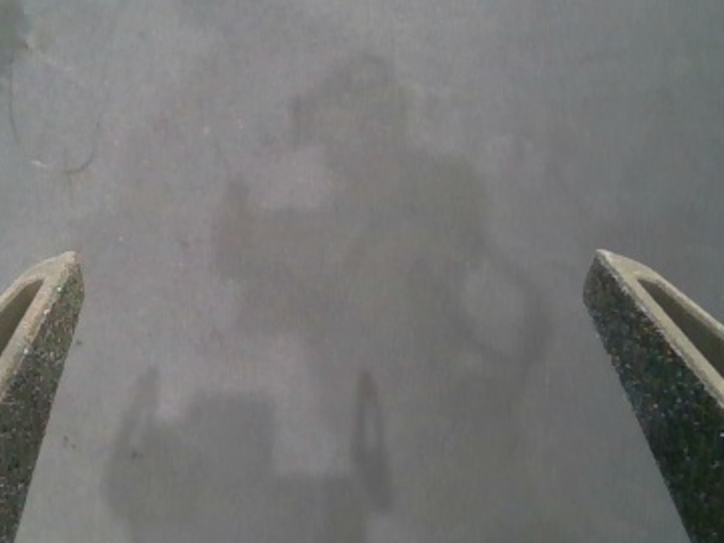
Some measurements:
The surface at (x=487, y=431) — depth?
32.9 cm.
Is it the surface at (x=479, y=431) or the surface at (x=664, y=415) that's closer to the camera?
The surface at (x=664, y=415).
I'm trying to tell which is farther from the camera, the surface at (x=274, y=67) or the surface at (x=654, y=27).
The surface at (x=654, y=27).
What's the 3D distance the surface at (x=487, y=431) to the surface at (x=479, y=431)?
0.4 cm.
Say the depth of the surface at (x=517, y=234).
34.9 cm.
